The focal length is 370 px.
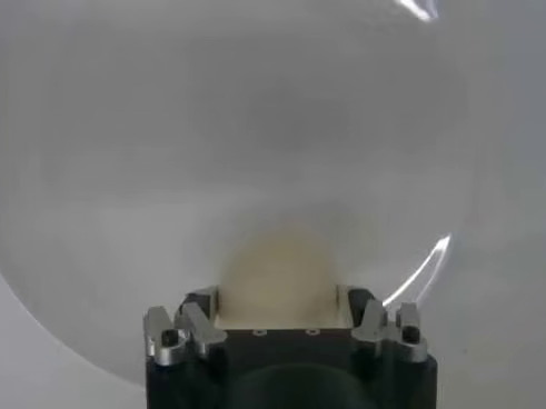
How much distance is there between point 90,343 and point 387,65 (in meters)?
0.263

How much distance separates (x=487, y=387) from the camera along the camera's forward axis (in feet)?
0.975

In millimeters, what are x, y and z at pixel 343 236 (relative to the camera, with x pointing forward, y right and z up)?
(255, 48, -22)

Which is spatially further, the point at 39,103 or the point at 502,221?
the point at 502,221

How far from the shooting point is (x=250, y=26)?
0.232 meters

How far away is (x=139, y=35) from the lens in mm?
220

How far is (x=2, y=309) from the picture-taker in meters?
0.215

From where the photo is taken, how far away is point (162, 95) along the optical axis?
226mm

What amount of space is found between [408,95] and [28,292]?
27.7cm

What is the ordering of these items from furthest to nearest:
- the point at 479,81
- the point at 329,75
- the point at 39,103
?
the point at 479,81 > the point at 329,75 > the point at 39,103

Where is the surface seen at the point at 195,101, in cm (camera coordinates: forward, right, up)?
(23.0, -4.9, 6.5)

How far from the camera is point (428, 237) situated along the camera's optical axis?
0.867 ft

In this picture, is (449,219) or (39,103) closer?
(39,103)

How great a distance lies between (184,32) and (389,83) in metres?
0.138

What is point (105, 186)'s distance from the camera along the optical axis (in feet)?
0.729

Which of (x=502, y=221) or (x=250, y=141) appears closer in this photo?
(x=250, y=141)

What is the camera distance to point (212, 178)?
236 mm

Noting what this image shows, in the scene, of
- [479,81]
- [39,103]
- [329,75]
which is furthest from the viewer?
[479,81]

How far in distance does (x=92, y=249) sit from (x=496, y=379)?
32.4 cm

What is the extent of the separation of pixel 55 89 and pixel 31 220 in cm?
8.0

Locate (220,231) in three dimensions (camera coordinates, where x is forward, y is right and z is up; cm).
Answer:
(24.0, -3.4, -1.8)

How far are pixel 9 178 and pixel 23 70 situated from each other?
0.064 m

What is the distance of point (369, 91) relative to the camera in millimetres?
250
